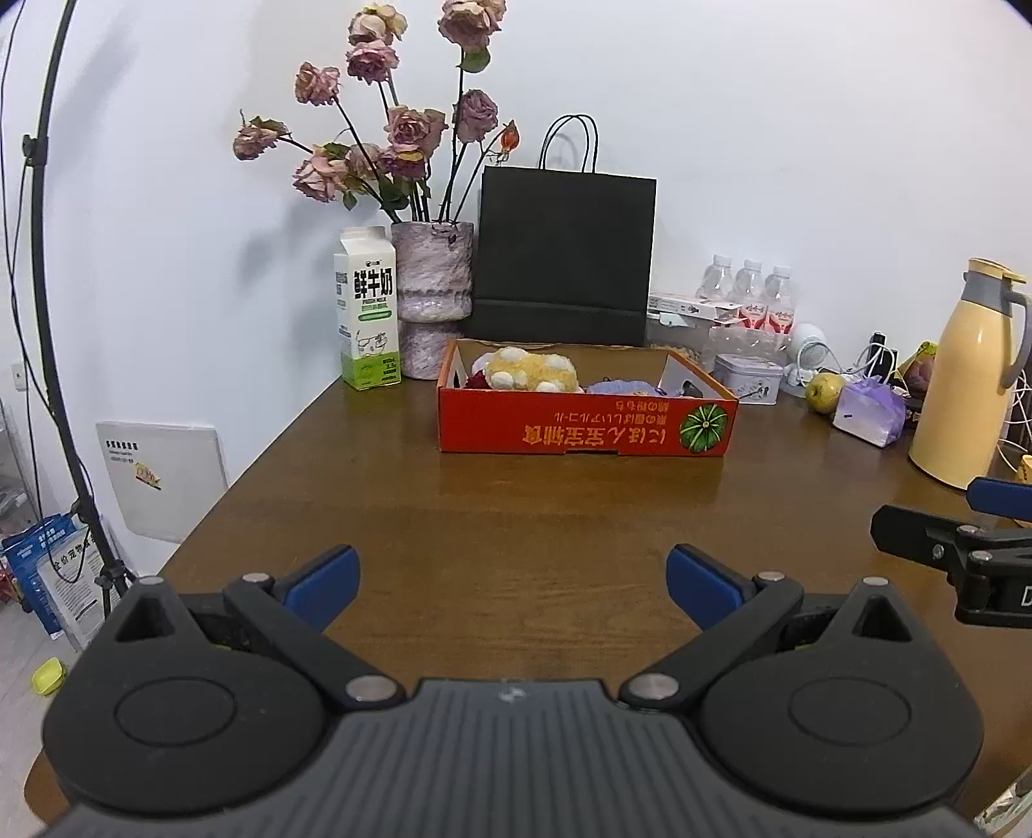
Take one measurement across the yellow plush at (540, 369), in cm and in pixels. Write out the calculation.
True size: about 10.2 cm
Edge pixels: (483, 367), (576, 371)
Size in pixels = sqrt((576 - 483)^2 + (371 - 367)^2) = 93 px
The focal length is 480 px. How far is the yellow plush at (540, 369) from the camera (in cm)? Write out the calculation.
Depth = focal length * true size / size in pixels = 480 * 10.2 / 93 = 52.6 cm
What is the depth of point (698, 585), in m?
0.12
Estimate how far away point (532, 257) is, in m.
0.66
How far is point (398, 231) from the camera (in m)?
0.64
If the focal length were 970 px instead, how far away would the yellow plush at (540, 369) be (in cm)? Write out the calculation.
Depth = focal length * true size / size in pixels = 970 * 10.2 / 93 = 106.4 cm
